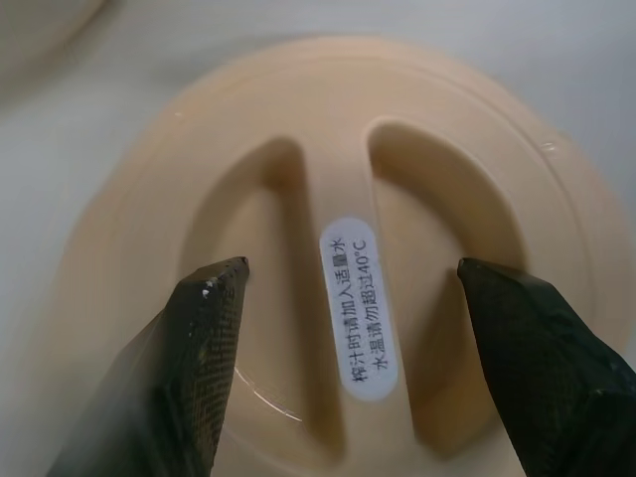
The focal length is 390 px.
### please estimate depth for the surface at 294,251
About 0.106m.

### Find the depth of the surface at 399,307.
About 0.102m.

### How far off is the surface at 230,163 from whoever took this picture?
About 0.099m.

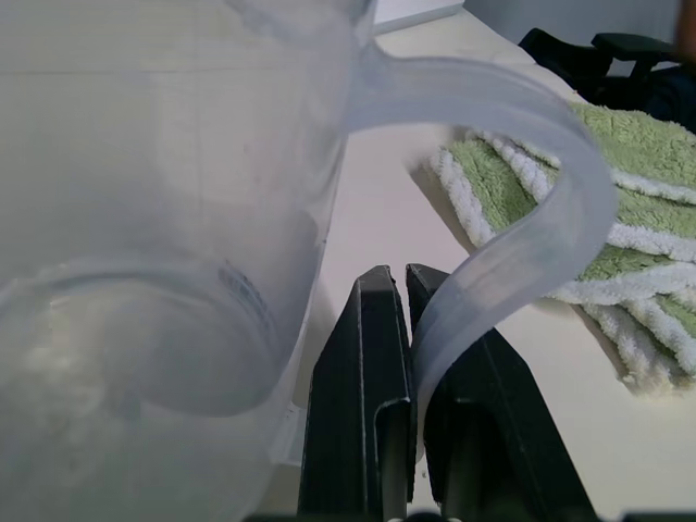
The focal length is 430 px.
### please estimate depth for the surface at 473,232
About 0.173m.

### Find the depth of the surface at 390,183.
About 0.195m.

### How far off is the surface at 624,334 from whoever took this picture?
About 0.150m.

